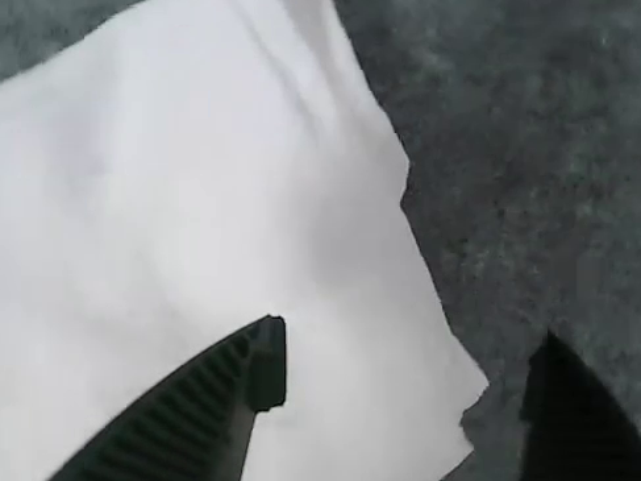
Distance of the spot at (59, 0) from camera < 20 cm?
yes

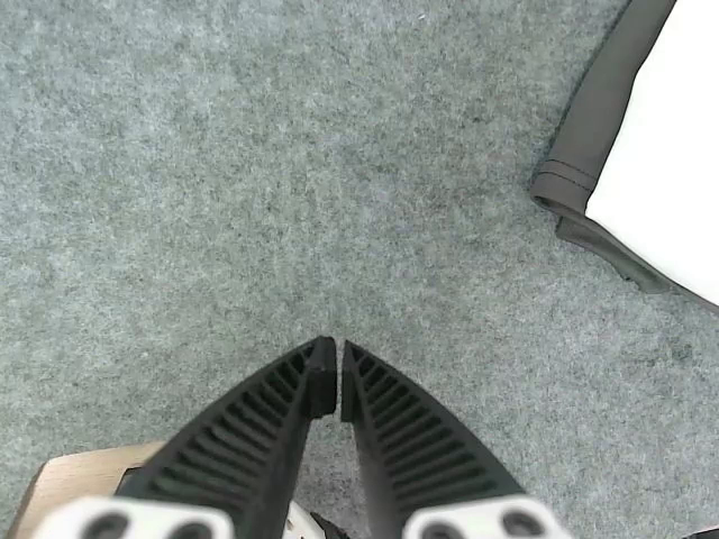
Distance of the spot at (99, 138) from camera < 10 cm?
no

